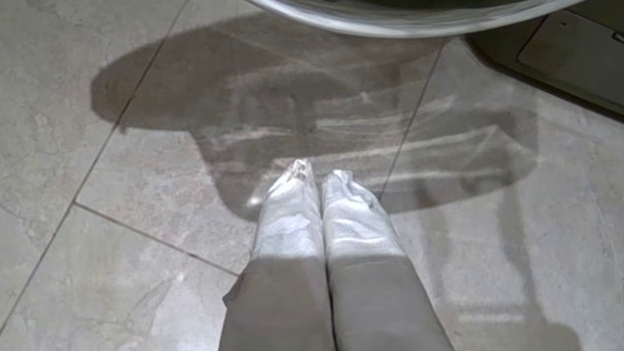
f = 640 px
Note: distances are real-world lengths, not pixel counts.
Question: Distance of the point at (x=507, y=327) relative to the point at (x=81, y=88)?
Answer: I get 59.3 cm.

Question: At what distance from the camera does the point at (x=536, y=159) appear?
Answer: I'd estimate 82.9 cm.

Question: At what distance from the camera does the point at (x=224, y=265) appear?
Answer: Roughly 73.9 cm.

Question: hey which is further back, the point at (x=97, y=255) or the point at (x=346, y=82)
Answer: The point at (x=346, y=82) is more distant.

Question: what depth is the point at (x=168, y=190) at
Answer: Depth: 76.5 cm.

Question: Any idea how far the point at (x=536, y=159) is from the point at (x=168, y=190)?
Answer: Somewhere around 45.7 cm.

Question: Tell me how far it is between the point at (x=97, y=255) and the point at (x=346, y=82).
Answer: Somewhere around 37.8 cm.

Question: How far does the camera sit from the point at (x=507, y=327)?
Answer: The camera is 74.6 cm from the point at (x=507, y=327).

